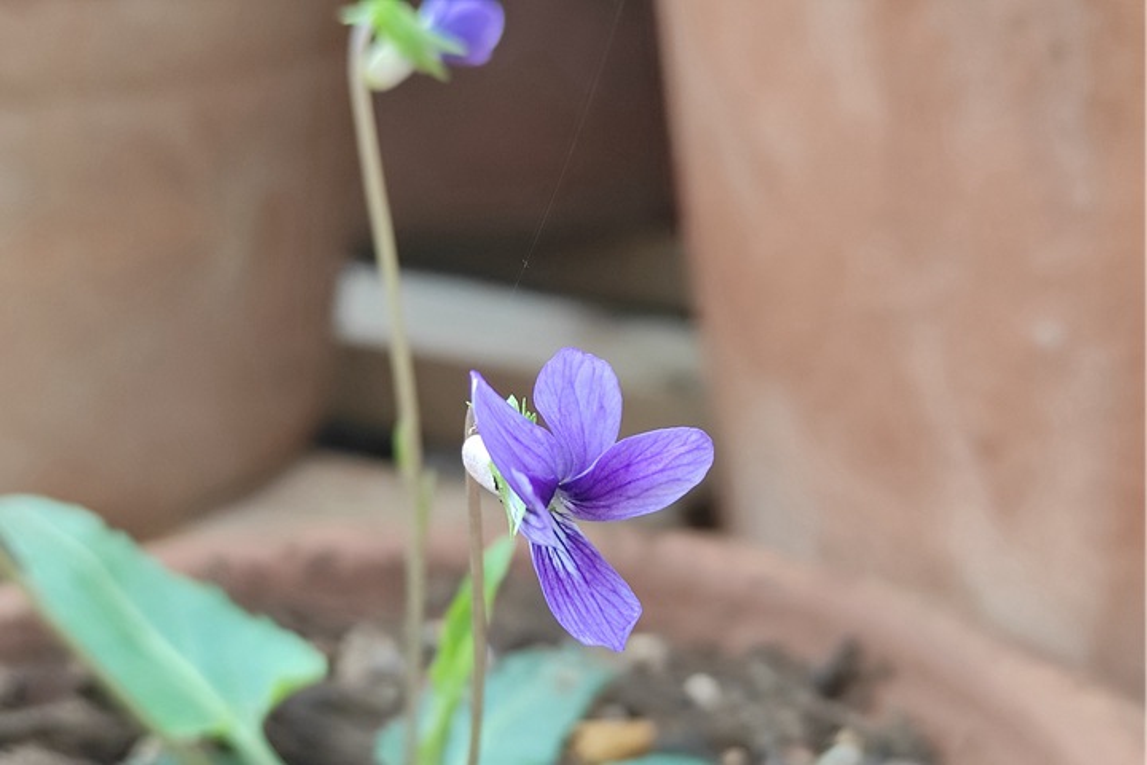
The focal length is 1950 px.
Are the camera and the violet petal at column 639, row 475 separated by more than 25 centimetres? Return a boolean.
False
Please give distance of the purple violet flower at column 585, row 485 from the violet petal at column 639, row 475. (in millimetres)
Roughly 4 millimetres.
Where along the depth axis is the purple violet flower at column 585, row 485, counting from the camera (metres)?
Roughly 0.134 metres.
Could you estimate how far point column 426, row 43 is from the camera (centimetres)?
Roughly 18.7 centimetres.
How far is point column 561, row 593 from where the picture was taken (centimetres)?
Roughly 13.2 centimetres.
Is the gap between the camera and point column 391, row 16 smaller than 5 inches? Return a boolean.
False
